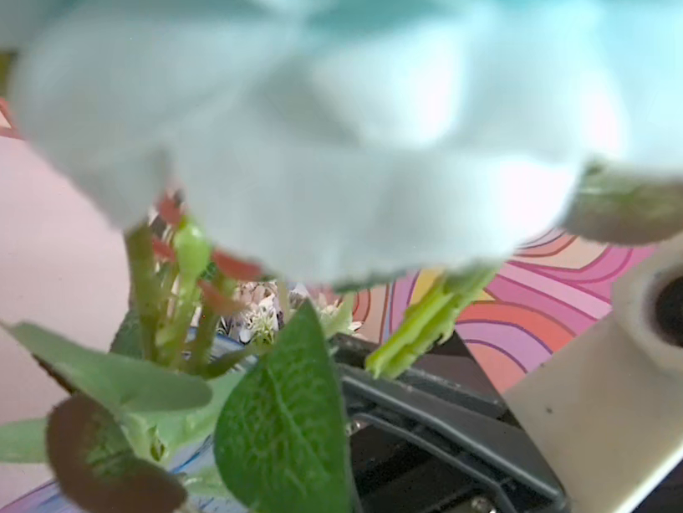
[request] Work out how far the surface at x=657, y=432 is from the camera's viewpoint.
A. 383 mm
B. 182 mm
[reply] B
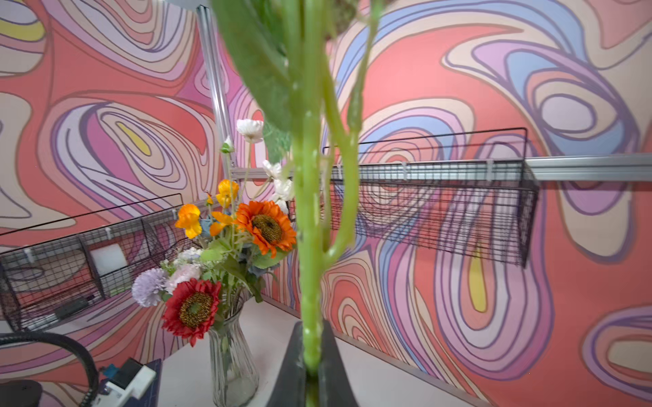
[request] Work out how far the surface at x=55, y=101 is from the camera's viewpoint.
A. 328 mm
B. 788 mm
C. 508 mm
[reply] C
